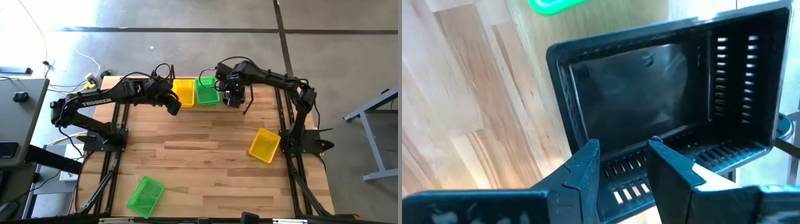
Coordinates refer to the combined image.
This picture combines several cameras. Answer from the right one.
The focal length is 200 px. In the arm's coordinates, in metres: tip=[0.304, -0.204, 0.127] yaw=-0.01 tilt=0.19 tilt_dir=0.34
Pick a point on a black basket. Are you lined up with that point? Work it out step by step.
Black basket: pixel (650, 87)
Where the gripper would land: (594, 95)
Gap right in the image ≈ 0.071 m
Gap up in the image ≈ 0.008 m
Image right, in the arm's axes = (cos(yaw), sin(yaw)) = (cos(-0.01), sin(-0.01)) = (1.000, -0.010)
Image up, in the arm's axes = (-sin(yaw), cos(yaw)) = (0.010, 1.000)
Move = gap right × image right + gap up × image up = 0.071 × (1.000, -0.010) + 0.008 × (0.010, 1.000) = (0.071, 0.007) m
Goal = tip + move = (0.304, -0.204) + (0.071, 0.007) = (0.375, -0.197) m
Length of the move = √(0.071² + 0.007²) = 0.071 m
Lined up (within 0.02 m)? 0.071 ≥ 0.02, so no
